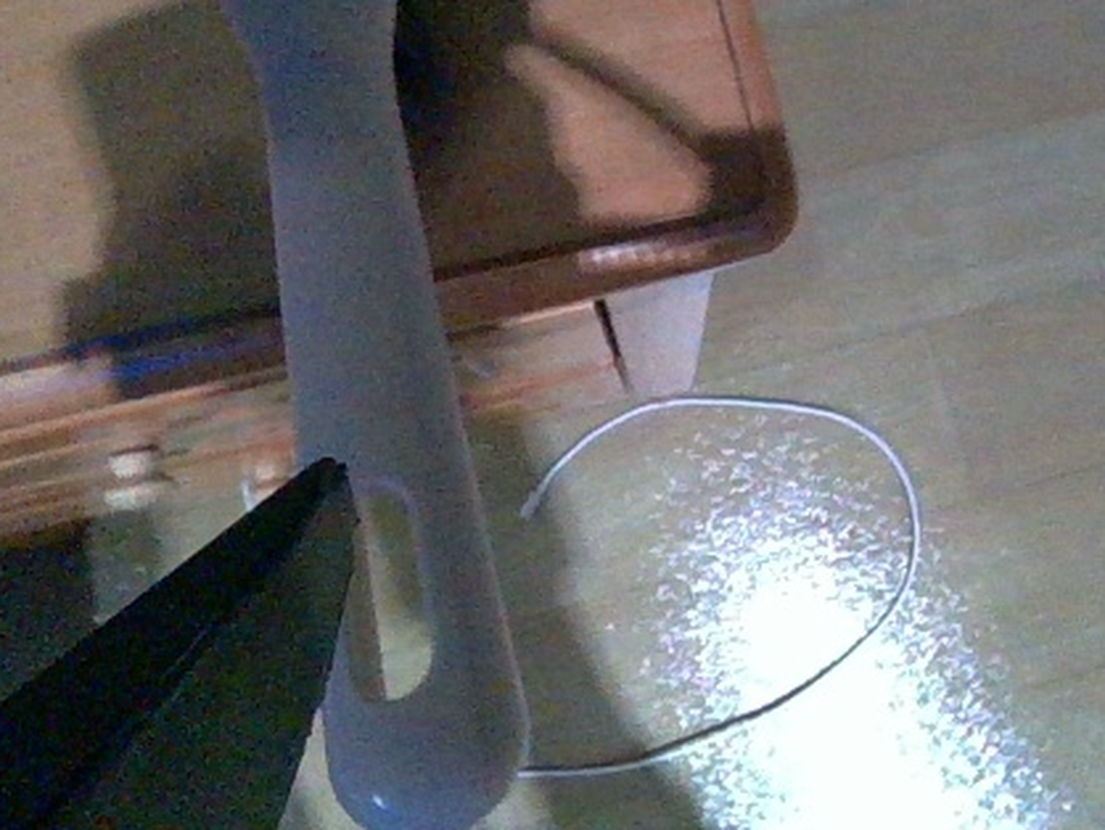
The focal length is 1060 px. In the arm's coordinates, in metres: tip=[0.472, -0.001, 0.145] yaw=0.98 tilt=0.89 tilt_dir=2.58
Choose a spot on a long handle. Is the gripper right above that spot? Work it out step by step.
Long handle: at (374, 307)
Where the gripper would land: (724, 640)
Gap right in the picture ≈ -0.060 m
Gap up in the picture ≈ 0.037 m
Picture right, in the arm's axes = (cos(yaw), sin(yaw)) = (cos(0.98), sin(0.98)) = (0.557, 0.830)
Picture up, in the arm's axes = (-sin(yaw), cos(yaw)) = (-0.830, 0.557)
Move = gap right * picture right + gap up * picture up = -0.060 * (0.557, 0.830) + 0.037 * (-0.830, 0.557) = (-0.064, -0.029) m
Goal = tip + move = (0.472, -0.001) + (-0.064, -0.029) = (0.408, -0.030) m
Distance to move = sqrt((-0.064)^2 + (-0.029)^2) = 0.070 m
Lined up (within 0.02 m)? 0.070 >= 0.02, so no
